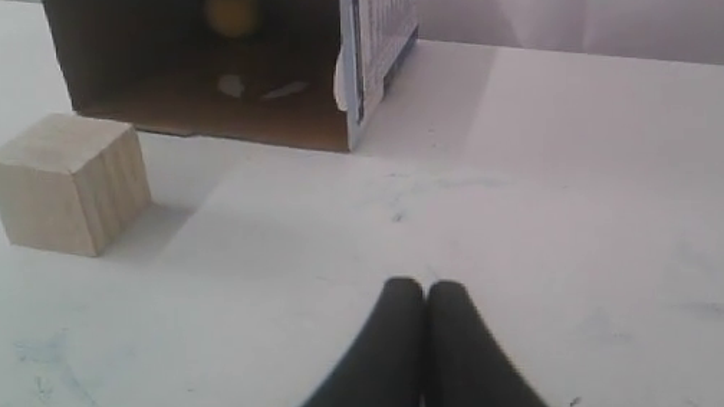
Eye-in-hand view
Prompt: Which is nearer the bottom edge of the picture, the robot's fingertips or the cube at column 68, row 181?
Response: the robot's fingertips

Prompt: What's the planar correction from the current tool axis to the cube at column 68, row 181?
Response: left 19.9 cm; down 9.3 cm

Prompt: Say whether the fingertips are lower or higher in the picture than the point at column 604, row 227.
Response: lower

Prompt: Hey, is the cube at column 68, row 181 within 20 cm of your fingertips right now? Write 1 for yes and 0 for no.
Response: 0

